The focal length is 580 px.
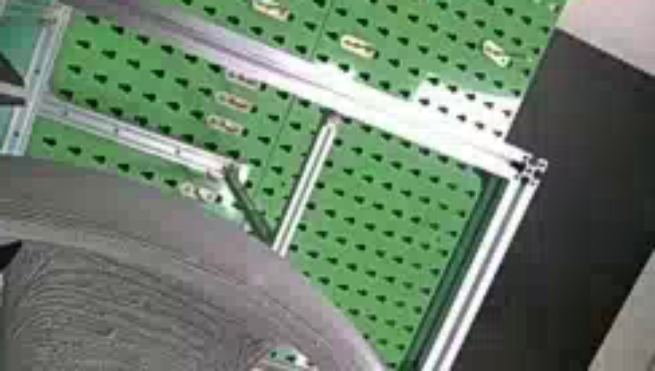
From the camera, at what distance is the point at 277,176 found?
1235 mm

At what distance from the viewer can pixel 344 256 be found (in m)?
1.334

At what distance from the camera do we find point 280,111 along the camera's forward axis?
1.200m

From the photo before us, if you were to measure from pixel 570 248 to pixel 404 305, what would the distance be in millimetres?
504

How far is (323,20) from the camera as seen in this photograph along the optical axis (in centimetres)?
118.0

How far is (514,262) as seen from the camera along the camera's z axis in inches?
61.15

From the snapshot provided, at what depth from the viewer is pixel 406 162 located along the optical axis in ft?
4.338

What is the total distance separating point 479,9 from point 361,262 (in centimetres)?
61.3

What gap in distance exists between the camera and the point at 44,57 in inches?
39.26

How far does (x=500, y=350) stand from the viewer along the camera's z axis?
5.321 feet

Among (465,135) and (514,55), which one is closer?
(465,135)

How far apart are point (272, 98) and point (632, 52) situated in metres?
0.948

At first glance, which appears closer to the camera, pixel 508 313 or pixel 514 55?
pixel 514 55

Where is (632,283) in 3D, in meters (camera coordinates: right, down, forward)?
(0.827, 0.267, 1.711)

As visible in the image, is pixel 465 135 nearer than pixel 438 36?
Yes

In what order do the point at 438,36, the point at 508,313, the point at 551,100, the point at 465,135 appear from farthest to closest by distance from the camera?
the point at 508,313
the point at 551,100
the point at 438,36
the point at 465,135

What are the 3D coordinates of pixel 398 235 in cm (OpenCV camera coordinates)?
(15.7, 11.2, 136.3)

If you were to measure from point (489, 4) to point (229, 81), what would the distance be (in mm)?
595

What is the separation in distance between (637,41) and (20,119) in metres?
1.451

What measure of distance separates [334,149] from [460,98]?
1.016 feet

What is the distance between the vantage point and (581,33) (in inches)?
57.72

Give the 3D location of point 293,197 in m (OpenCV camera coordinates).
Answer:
(-0.046, 0.015, 0.767)

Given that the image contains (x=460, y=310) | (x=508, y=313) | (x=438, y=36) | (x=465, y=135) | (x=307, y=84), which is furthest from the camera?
(x=508, y=313)
